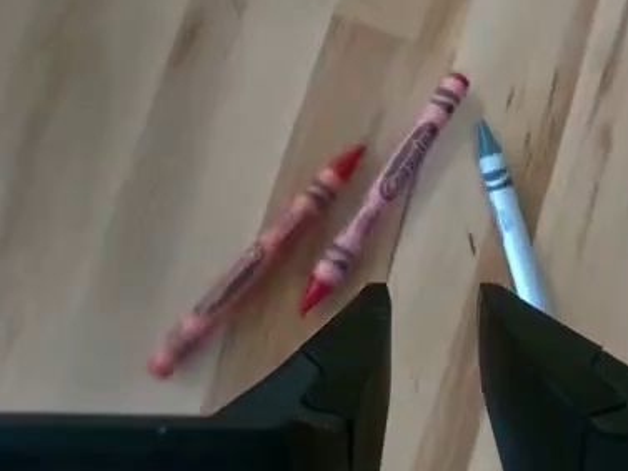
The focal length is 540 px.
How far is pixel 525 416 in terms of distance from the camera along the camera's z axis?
0.245ft

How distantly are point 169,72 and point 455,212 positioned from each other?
0.335ft

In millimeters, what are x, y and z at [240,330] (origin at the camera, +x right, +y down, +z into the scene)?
(-22, 29, 174)

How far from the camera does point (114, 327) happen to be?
0.570 ft

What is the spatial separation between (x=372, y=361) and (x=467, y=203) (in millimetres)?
116

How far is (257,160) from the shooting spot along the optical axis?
17.5cm

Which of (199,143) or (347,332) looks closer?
(347,332)

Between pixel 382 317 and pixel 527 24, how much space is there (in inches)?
5.52

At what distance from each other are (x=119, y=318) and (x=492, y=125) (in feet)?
0.44

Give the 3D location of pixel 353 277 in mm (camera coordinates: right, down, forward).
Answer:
(13, 13, 175)

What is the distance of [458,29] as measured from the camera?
177 mm

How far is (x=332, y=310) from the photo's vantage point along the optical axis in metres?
0.17

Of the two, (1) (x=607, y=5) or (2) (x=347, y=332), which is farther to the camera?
(1) (x=607, y=5)

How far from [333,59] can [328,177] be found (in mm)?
40

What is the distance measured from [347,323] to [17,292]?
0.13 m

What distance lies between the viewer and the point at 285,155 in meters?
0.18

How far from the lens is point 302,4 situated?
0.579ft

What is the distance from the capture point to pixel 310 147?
0.576 ft

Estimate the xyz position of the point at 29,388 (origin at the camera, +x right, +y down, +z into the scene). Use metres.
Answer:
(-0.083, 0.045, 0.173)

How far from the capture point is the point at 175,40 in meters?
0.18
